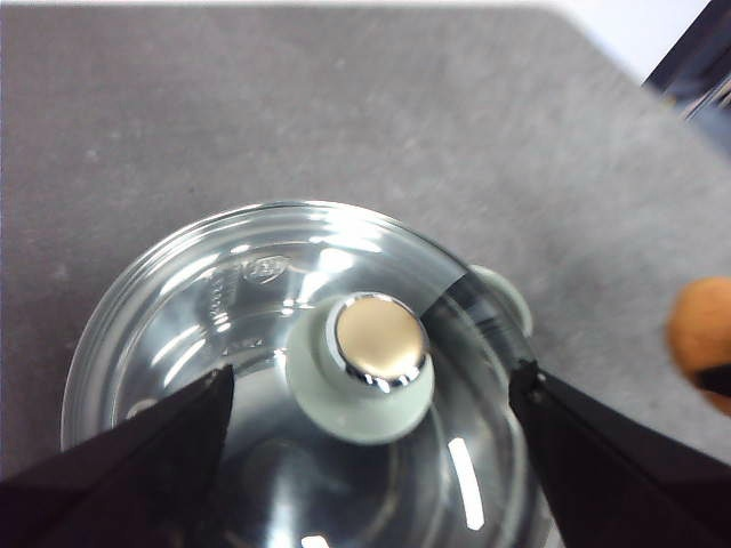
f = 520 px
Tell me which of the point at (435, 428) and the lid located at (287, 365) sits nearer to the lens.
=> The lid located at (287, 365).
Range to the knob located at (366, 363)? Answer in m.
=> Approximately 0.210 m.
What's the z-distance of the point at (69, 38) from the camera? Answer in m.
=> Approximately 0.537 m.
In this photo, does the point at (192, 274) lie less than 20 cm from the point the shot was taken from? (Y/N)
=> N.
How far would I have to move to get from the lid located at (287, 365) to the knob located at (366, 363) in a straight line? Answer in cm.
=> Approximately 4.2 cm.
